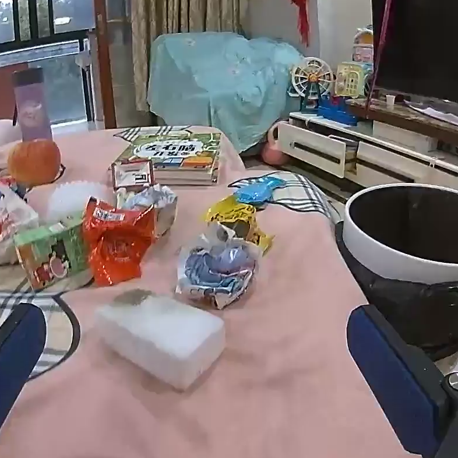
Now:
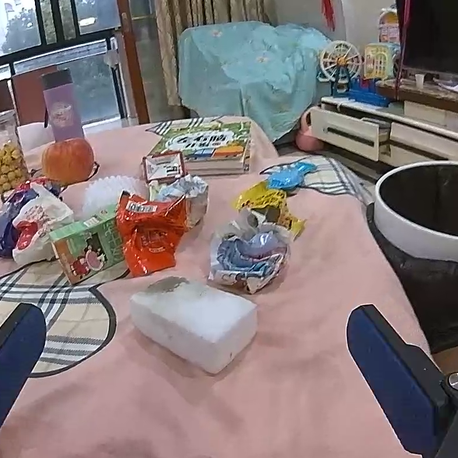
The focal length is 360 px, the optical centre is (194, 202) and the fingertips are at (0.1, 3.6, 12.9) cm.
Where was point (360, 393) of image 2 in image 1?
[334, 409]
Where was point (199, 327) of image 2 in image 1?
[166, 342]
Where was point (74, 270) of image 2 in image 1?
[37, 276]
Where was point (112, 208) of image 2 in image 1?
[78, 214]
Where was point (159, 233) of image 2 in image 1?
[126, 243]
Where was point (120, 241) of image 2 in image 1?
[86, 249]
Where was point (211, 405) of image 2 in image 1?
[178, 423]
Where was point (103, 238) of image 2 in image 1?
[68, 245]
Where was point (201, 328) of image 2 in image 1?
[168, 343]
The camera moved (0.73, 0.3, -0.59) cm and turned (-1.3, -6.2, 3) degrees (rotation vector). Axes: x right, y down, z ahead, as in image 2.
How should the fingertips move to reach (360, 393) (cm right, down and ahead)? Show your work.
In image 1: (334, 409)
Lens distortion: too large to triangulate
Estimated depth ~ 17.0 cm
Right of the camera ~ 9.5 cm
Down from the camera ~ 10.9 cm
From the fingertips = (right, down, depth) - fingertips = (9.5, 10.9, 17.0) - (0.1, 3.6, 12.9) = (9.4, 7.3, 4.1) cm
Between the fingers? no
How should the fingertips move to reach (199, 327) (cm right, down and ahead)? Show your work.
In image 1: (166, 342)
Lens distortion: small
Corrected for the turn = (166, 342) rotated by (1.3, 6.2, -3) degrees = (212, 333)
Disparity in x = 212 - 199 = 13 px
Pixels from centre = 212 - 194 = 18 px
Depth = (focal length * move right - pixels from centre * move ahead) / disparity = (360 * 0.73 - 18 * (-0.59)) / 13 = (262.8 - (-10.62)) / 13 = 273.42 / 13 = 21.0 cm
Right of the camera ~ 0.3 cm
Down from the camera ~ 7.6 cm
From the fingertips = (right, down, depth) - fingertips = (0.3, 7.6, 21.0) - (0.1, 3.6, 12.9) = (0.2, 4.0, 8.1) cm
Between the fingers? no
